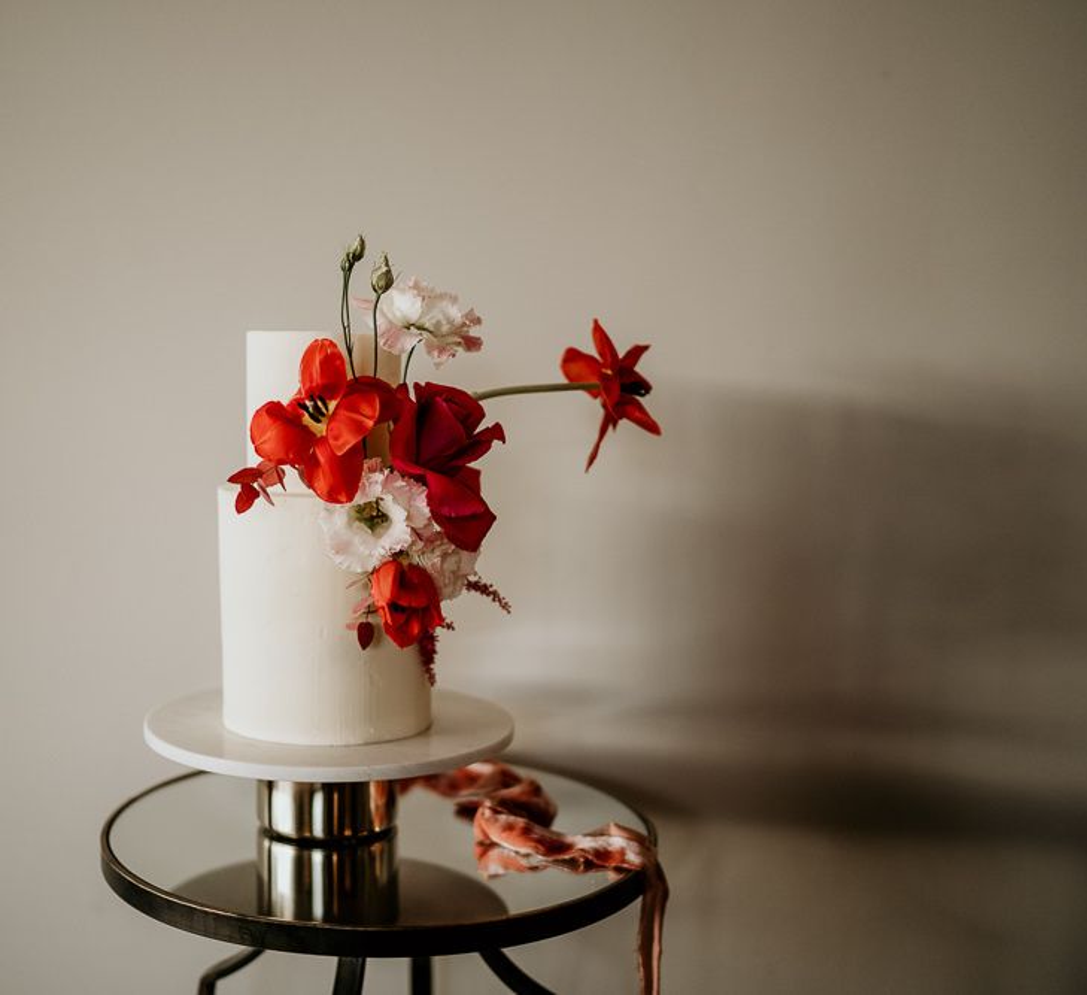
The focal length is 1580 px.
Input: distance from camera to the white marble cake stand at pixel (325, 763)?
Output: 1109 mm
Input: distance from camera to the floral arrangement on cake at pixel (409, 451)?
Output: 1082 mm
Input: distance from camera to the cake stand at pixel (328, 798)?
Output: 1181 mm
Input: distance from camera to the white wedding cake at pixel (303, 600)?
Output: 1137 mm
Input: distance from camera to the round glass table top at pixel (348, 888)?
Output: 1137 mm
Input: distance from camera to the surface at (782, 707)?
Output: 1439 mm
